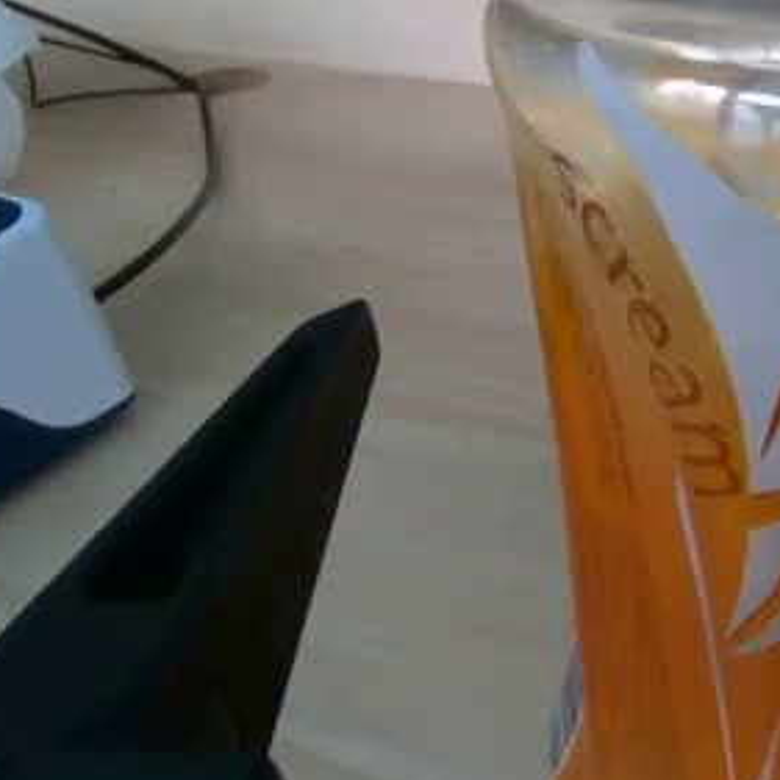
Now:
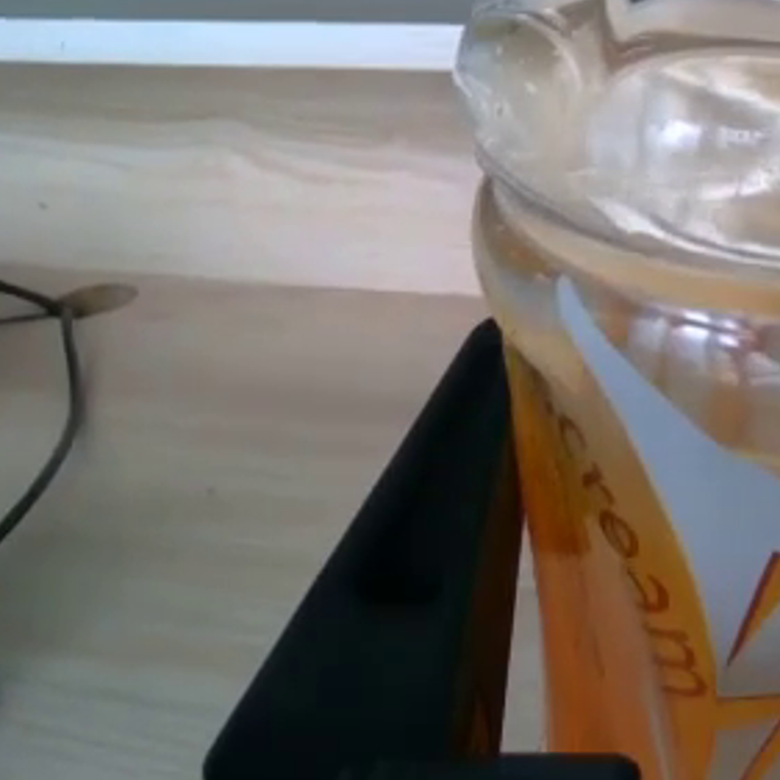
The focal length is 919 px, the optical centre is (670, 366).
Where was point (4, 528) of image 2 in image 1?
[144, 265]
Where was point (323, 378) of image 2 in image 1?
[467, 160]
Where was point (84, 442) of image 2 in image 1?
[223, 199]
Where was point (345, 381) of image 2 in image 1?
[491, 164]
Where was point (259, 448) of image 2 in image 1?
[402, 216]
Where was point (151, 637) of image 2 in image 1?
hidden
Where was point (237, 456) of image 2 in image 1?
[379, 222]
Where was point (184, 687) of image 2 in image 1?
hidden
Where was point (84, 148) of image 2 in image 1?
out of view
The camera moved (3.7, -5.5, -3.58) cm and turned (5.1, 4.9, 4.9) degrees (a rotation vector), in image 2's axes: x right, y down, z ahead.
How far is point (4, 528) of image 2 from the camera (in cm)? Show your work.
Same point in image 1: (144, 265)
Lens distortion: small
Without the rotation = (144, 265) rotated by (-5.1, -4.9, -4.9) degrees = (33, 395)
Shift in y = 395 - 528 = -133 px
Pixels from centre = 395 - 366 = 29 px
Depth = (focal length × move down - pixels from centre × move ahead) / shift = (919 × (-5.5) - 29 × (-3.58)) / (-133) = (-5054.5 - (-103.82)) / (-133) = -4950.68 / (-133) = 37.2 cm
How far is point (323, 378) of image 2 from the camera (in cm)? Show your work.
Same point in image 1: (467, 160)
Lens distortion: small
Without the rotation = (467, 160) rotated by (-5.1, -4.9, -4.9) degrees = (373, 262)
Shift in y = 262 - 378 = -116 px
Pixels from centre = 262 - 366 = -104 px
Depth = (focal length × move down - pixels from centre × move ahead) / shift = (919 × (-5.5) - (-104) × (-3.58)) / (-116) = (-5054.5 - 372.32) / (-116) = -5426.82 / (-116) = 46.8 cm
